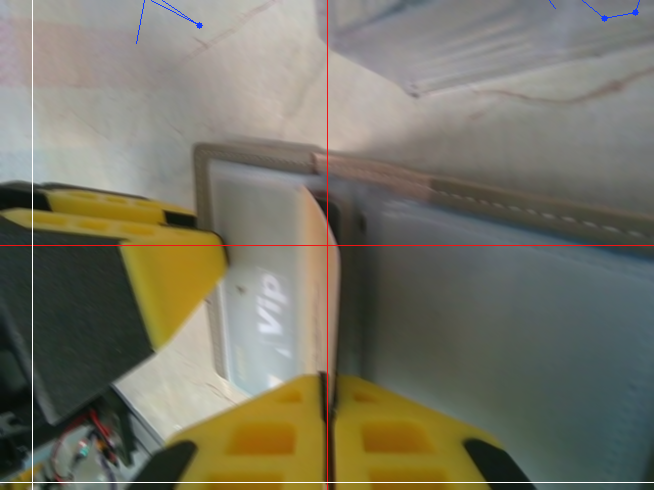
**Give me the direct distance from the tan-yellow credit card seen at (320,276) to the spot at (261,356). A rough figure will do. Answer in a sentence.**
They're about 5 centimetres apart.

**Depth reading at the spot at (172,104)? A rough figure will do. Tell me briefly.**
Estimated at 17 centimetres.

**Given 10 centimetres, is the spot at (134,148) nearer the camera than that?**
No

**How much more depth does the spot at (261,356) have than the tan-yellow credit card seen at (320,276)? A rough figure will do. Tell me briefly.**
Approximately 4 centimetres.

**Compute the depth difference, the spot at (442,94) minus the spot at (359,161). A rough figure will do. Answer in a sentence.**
That's about -2 centimetres.

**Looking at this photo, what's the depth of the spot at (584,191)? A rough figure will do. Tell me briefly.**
About 7 centimetres from the camera.

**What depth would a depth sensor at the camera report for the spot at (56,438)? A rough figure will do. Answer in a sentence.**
I'd say 37 centimetres.

